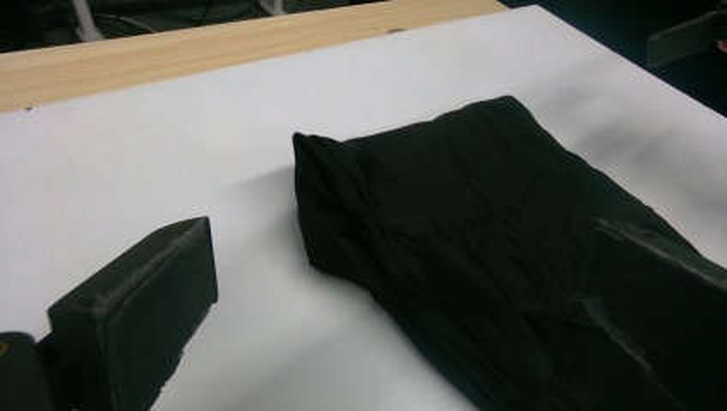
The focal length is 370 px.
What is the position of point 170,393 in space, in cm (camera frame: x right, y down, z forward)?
(-7.7, 7.5, 14.7)

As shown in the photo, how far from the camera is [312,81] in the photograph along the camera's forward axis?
0.300 metres

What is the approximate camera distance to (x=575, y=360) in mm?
183

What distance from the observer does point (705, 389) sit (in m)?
0.061

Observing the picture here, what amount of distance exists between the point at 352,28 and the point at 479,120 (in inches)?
8.25

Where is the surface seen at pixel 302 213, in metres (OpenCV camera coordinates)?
(-0.031, 0.004, 0.187)

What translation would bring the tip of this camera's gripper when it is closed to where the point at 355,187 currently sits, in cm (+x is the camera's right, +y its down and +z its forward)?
(-1.3, -1.7, 7.2)

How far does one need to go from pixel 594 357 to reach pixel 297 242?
0.531ft

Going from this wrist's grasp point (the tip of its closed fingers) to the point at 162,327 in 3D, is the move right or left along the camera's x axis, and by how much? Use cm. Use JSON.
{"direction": "left", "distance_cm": 4.6}

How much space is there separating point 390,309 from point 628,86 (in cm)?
42.6

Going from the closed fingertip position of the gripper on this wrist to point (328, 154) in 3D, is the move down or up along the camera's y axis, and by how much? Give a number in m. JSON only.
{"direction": "up", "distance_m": 0.033}

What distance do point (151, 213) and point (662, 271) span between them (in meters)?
0.210

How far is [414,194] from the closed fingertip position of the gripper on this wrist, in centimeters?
12.0

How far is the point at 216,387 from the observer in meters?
0.152

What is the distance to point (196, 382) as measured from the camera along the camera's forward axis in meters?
0.151

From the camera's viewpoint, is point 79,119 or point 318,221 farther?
point 79,119

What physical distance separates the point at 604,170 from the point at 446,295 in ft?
0.744

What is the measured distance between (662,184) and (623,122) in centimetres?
8.5

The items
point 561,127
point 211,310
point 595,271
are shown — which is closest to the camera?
point 595,271

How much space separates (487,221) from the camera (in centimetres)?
23.1

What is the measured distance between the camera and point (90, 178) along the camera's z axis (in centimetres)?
19.9

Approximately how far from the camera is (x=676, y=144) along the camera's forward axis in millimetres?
364

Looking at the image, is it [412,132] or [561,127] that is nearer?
[412,132]

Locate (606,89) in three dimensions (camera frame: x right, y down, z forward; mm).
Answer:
(268, -128, 408)

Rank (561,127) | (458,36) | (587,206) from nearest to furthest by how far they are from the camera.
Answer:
(587,206) < (561,127) < (458,36)

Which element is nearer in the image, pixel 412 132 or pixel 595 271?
pixel 595 271

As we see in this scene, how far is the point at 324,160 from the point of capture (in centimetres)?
18.7
